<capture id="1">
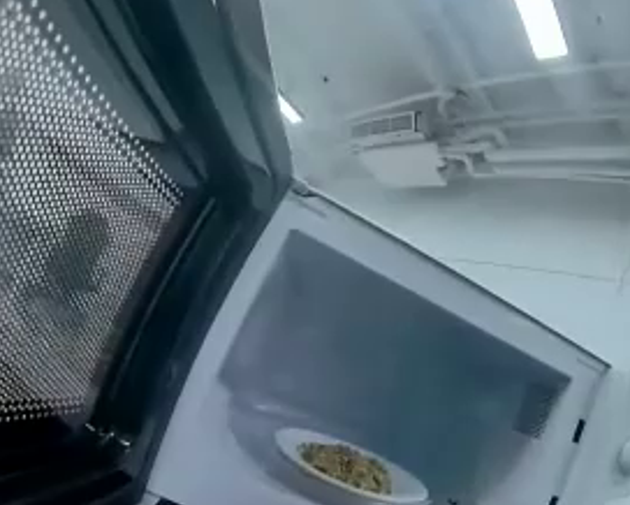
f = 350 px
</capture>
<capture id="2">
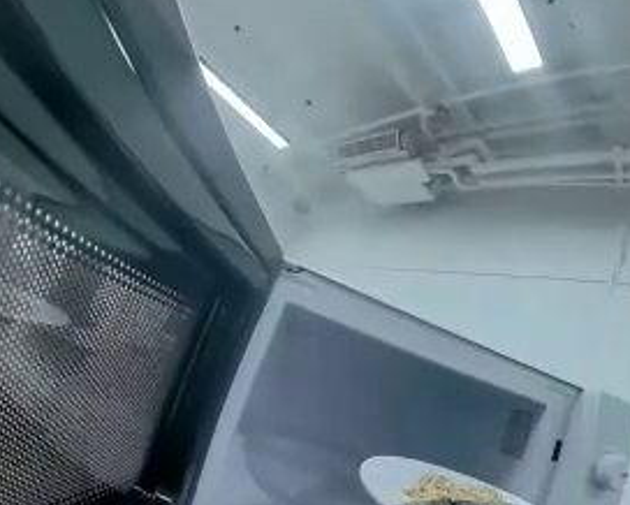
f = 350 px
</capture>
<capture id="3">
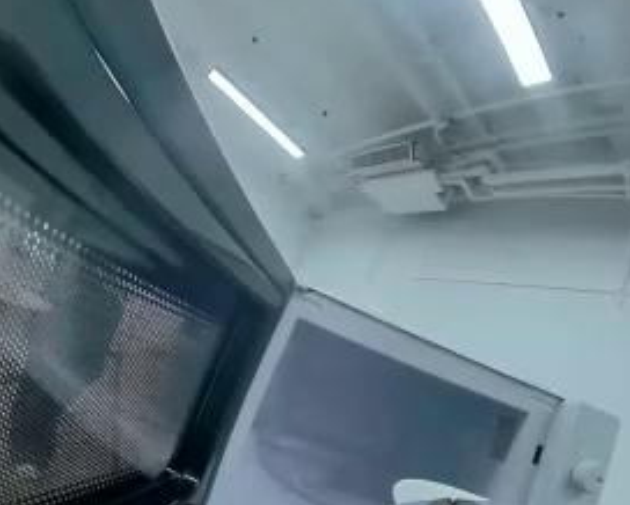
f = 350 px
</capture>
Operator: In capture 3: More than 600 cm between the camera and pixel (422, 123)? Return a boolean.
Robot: False
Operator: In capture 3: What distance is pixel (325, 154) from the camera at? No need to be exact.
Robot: About 437 cm
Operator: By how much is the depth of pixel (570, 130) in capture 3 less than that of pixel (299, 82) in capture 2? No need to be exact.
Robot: 155 cm
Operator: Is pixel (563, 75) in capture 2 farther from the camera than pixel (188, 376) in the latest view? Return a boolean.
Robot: True
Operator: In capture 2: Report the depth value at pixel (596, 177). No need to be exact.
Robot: About 190 cm
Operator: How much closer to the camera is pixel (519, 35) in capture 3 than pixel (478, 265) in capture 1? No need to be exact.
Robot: 112 cm
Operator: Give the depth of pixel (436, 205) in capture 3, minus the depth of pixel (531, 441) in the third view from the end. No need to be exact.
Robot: 327 cm
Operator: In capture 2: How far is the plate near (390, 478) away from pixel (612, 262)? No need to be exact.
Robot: About 263 cm
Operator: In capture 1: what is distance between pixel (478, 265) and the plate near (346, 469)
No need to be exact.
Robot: About 276 cm
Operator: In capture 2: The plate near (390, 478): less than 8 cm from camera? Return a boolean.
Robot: False
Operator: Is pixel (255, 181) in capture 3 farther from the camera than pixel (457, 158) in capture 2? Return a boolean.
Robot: True
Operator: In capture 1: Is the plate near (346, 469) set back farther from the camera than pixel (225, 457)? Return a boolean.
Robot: True
